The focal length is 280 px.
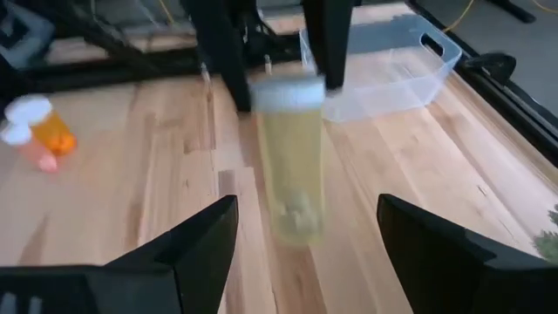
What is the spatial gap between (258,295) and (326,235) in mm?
88

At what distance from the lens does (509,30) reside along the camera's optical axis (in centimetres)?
226.6

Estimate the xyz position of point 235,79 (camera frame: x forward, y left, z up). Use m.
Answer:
(0.096, 0.016, 0.026)

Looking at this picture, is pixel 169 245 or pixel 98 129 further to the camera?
pixel 98 129

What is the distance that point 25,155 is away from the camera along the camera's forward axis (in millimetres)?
335

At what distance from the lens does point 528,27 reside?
228.0cm

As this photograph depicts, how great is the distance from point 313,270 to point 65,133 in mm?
362

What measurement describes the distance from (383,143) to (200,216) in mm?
328

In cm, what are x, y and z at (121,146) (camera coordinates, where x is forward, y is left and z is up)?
(38.1, 22.1, 1.4)

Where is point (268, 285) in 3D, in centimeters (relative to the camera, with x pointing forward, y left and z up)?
(26.2, 1.5, -12.0)

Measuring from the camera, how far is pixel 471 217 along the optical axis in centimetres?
29.9

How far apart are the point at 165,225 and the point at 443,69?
39.5cm

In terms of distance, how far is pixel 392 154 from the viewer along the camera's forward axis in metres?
0.358

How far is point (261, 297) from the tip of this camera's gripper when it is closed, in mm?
185

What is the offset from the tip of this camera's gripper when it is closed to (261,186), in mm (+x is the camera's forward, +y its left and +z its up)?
(224, 38, -16)

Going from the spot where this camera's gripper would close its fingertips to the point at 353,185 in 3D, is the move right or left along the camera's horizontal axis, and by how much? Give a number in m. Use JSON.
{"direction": "right", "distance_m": 0.071}

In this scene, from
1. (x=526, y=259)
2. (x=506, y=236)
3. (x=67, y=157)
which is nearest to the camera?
(x=526, y=259)

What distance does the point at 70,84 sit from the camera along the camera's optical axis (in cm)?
45.6

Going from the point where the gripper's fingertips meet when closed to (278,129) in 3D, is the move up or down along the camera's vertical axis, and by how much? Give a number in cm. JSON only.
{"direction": "up", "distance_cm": 2.7}

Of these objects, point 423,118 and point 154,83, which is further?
point 154,83

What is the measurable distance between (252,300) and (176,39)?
506 millimetres

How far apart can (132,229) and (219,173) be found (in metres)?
0.111

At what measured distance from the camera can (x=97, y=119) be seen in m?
0.416

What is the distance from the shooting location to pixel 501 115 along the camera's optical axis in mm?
398

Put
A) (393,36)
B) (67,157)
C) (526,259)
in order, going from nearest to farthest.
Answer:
1. (526,259)
2. (67,157)
3. (393,36)

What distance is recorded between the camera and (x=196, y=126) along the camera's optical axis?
1.317ft

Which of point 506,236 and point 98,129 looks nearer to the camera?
point 506,236
